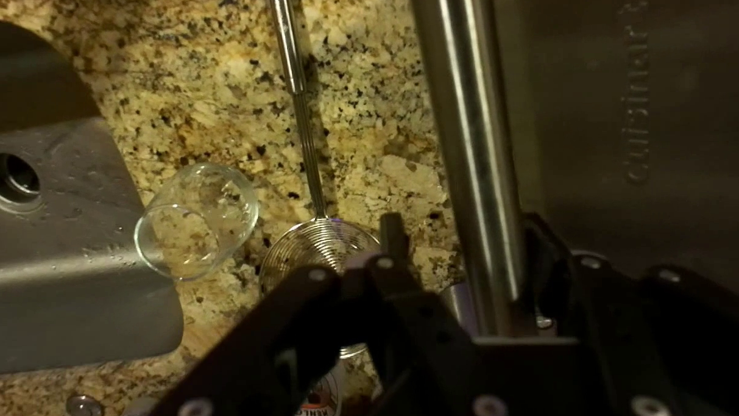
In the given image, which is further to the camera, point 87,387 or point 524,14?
point 87,387

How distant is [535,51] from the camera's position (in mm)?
374

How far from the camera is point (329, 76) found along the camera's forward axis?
0.40 metres

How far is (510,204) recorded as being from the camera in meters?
0.14

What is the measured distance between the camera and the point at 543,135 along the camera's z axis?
15.97 inches

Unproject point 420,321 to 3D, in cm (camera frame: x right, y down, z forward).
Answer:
(1.1, 2.4, 9.4)

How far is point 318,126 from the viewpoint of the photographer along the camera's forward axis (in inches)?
16.60

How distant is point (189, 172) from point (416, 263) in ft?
0.81

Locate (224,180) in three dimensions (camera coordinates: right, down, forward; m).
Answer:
(-0.140, -0.026, 0.435)

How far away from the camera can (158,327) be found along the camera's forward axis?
21.14 inches

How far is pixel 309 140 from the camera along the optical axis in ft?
1.34

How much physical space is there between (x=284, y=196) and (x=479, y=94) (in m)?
0.35

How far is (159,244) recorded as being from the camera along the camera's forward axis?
1.574 ft

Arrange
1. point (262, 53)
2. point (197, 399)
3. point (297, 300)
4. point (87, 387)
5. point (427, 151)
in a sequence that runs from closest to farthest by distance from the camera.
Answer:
point (197, 399) < point (297, 300) < point (262, 53) < point (427, 151) < point (87, 387)

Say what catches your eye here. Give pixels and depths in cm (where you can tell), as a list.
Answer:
- lid (651,137)
- bar (472,143): 13.4 cm

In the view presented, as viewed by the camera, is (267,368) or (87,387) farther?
(87,387)

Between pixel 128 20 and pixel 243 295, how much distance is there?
293 mm

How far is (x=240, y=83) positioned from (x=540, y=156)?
0.29 m
